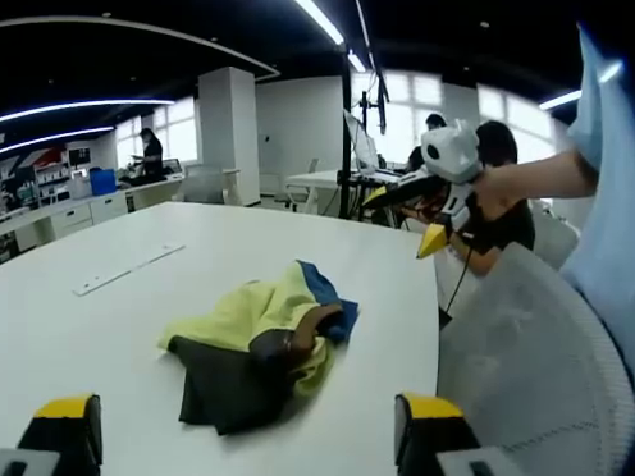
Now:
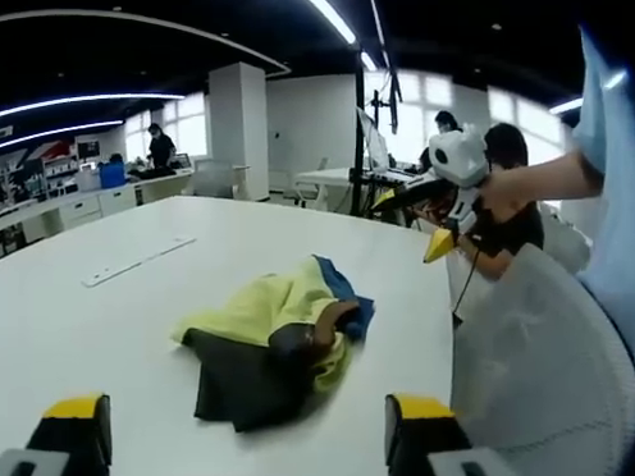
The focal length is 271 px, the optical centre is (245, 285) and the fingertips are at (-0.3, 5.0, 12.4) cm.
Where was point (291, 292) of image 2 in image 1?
[272, 298]
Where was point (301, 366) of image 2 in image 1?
[280, 371]
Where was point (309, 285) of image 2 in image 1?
[291, 291]
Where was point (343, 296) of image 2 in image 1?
[326, 300]
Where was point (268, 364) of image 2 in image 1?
[249, 369]
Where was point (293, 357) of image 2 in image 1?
[271, 363]
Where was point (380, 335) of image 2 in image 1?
[365, 338]
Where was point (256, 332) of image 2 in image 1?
[238, 338]
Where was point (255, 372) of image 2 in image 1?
[236, 378]
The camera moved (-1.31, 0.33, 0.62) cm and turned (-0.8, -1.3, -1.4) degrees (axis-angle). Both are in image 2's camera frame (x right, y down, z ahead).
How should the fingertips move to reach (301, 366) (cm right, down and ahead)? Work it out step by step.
Match in image 1: (280, 371)
Lens distortion: small
Corrected for the turn = (280, 371) rotated by (0.8, 1.3, 1.4) degrees = (284, 368)
Shift in x = 284 − 301 = -17 px
Pixels from centre = 284 − 245 = 39 px
Depth = (focal length × move right − pixels from centre × move ahead) ÷ shift = (271 × (-1.31) − 39 × 0.62) ÷ (-17) = (-355.01 − 24.18) ÷ (-17) = -379.19 ÷ (-17) = 22.3 cm
Right of the camera ≈ 4.8 cm
Down from the camera ≈ 7.0 cm
From the fingertips = (right, down, depth) − fingertips = (4.8, 7.0, 22.3) − (-0.3, 5.0, 12.4) = (5.1, 2.0, 9.9) cm
Between the fingers? no
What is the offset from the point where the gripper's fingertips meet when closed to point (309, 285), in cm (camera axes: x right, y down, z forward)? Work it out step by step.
Match in image 1: (291, 291)
Lens distortion: small
Corrected for the turn = (291, 291) rotated by (0.8, 1.3, 1.4) degrees = (297, 288)
Shift in x = 297 − 309 = -12 px
Pixels from centre = 297 − 245 = 52 px
Depth = (focal length × move right − pixels from centre × move ahead) ÷ shift = (271 × (-1.31) − 52 × 0.62) ÷ (-12) = (-355.01 − 32.24) ÷ (-12) = -387.25 ÷ (-12) = 32.3 cm
Right of the camera = (x − centre x) × depth ÷ focal length = (309 − 245) × 32.3 ÷ 271 = 7.6 cm
Down from the camera = (y − centre y) × depth ÷ focal length = (285 − 285) × 32.3 ÷ 271 = 0.0 cm
From the fingertips = (right, down, depth) − fingertips = (7.6, 0.0, 32.3) − (-0.3, 5.0, 12.4) = (7.9, -5.0, 19.9) cm
Between the fingers? no
